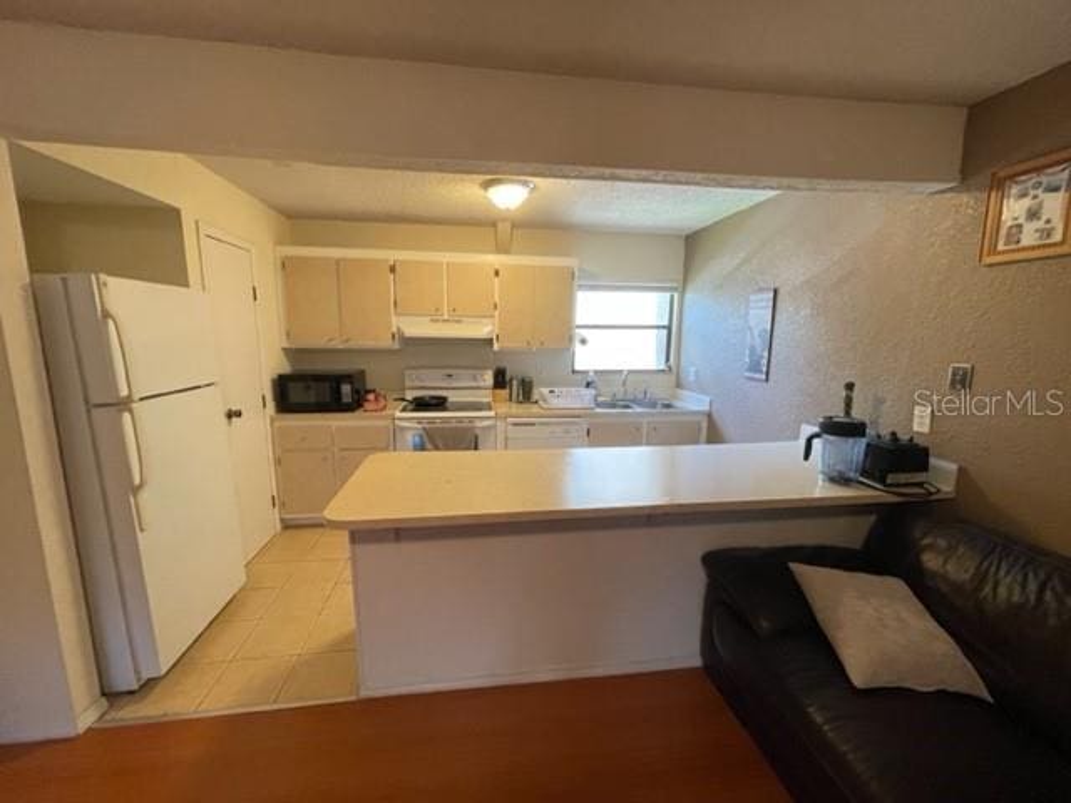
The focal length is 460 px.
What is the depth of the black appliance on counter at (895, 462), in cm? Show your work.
Edges: (863, 459), (930, 459)
Real span ≈ 28.7 cm
Apparent span = 930 - 863 = 67 px
Depth = focal length * real span / apparent span = 460 * 28.7 / 67 = 197.0 cm
